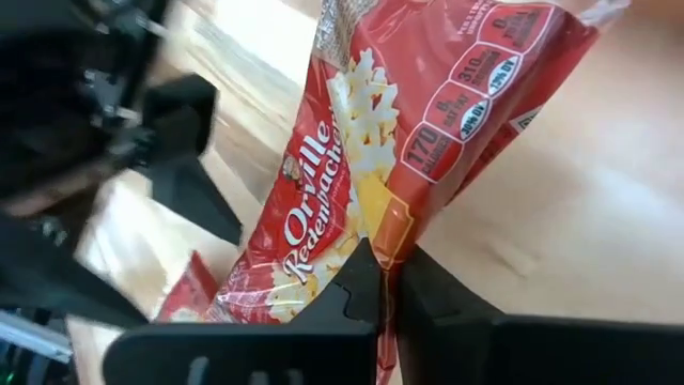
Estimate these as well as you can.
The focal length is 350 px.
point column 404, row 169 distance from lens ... 92 mm
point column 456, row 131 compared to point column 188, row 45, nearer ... point column 456, row 131
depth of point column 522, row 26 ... 78 mm
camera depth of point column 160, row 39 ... 422 mm
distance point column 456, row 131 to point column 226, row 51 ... 307 mm
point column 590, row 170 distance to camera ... 136 mm
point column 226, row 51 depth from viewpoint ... 328 mm
